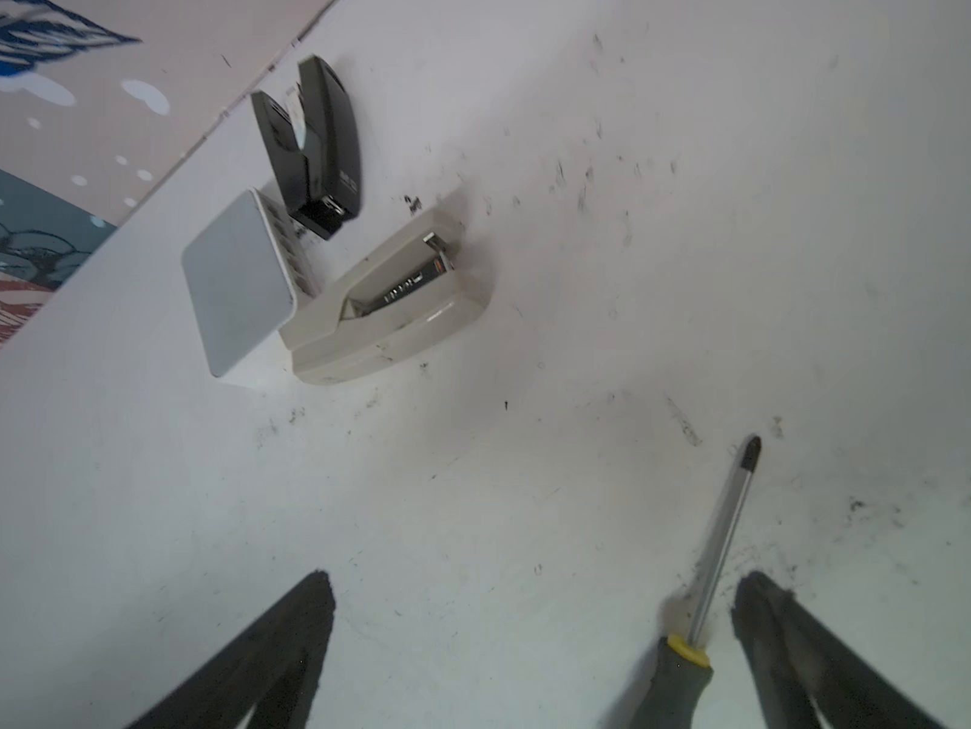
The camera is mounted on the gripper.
Suppose the thin shaft at 746,459 gets nudged to the right in the picture; would it end up more centred? no
If the camera pans steadily, which direction, left or right, makes the screwdriver at 681,677 drop out of view soonest? left
